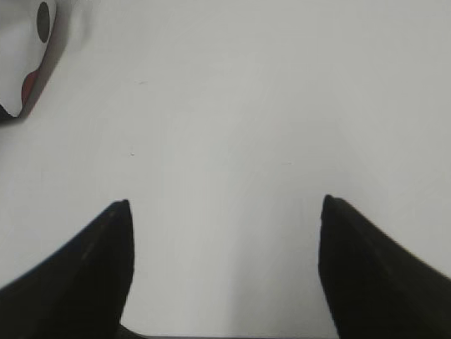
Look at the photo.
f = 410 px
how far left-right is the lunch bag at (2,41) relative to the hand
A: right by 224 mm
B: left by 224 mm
B
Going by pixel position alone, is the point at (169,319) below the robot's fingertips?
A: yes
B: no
A
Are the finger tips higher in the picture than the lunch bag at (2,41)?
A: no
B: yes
A
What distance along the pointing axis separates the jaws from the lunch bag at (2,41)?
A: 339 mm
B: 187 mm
A
